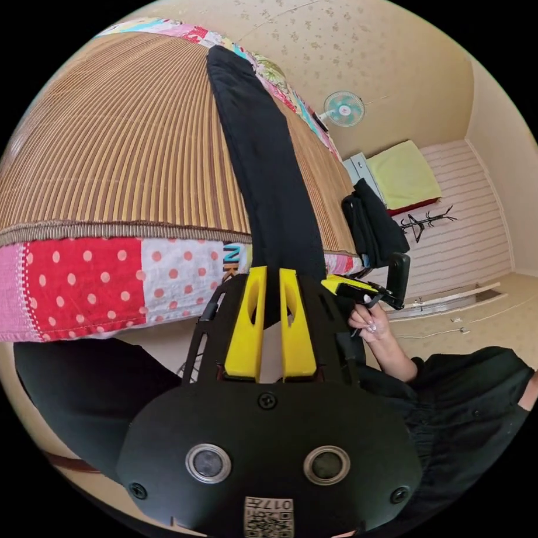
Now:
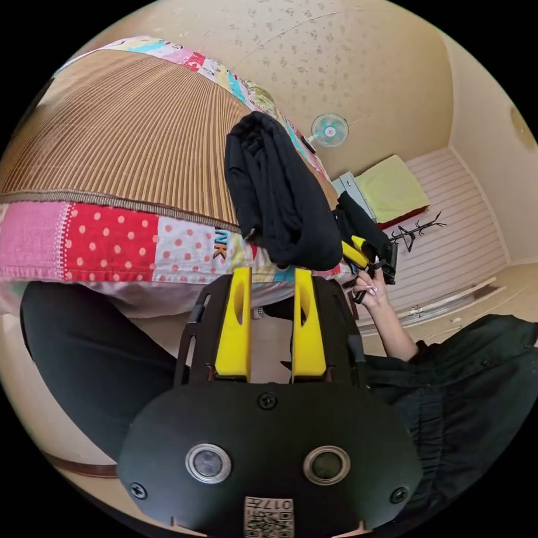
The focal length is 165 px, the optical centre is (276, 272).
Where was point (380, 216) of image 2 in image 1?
[390, 202]
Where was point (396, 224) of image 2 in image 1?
[406, 212]
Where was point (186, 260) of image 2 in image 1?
[186, 294]
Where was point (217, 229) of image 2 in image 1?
[225, 245]
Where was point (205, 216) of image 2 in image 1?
[208, 228]
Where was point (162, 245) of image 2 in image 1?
[151, 282]
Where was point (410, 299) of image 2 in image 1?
[414, 290]
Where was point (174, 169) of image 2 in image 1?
[161, 159]
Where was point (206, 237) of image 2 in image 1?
[211, 258]
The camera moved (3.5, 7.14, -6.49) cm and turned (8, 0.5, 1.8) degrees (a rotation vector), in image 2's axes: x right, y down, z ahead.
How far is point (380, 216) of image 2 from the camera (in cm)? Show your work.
Match in image 1: (390, 202)
Lens distortion: too large to triangulate
Depth by eye ~ 226.4 cm
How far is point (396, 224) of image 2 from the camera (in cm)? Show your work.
Match in image 1: (406, 212)
Lens distortion: too large to triangulate
Depth by eye ~ 229.4 cm
